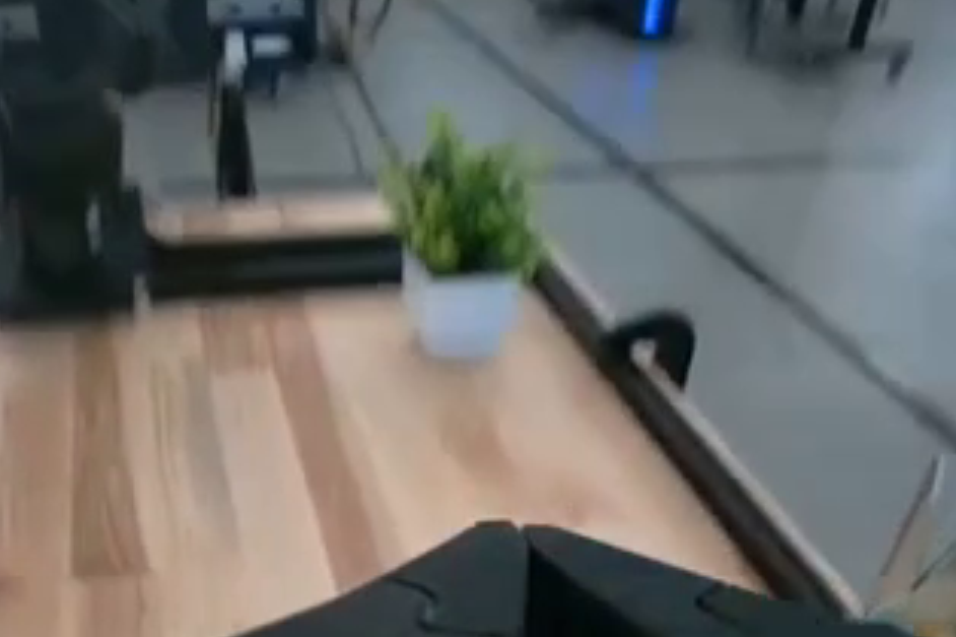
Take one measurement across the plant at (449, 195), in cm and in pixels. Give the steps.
True size ≈ 9.6 cm
Opposite edges: (385, 195), (531, 195)
Size in the image = 531 - 385 = 146 px
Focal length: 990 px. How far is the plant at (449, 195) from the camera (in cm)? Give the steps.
Distance = focal length × true size / size in the image = 990 × 9.6 / 146 = 65.1 cm
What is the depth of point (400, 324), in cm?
74.3
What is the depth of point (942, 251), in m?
2.94
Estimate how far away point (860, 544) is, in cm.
184.7
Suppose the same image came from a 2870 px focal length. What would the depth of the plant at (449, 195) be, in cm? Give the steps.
Distance = focal length × true size / size in the image = 2870 × 9.6 / 146 = 188.7 cm
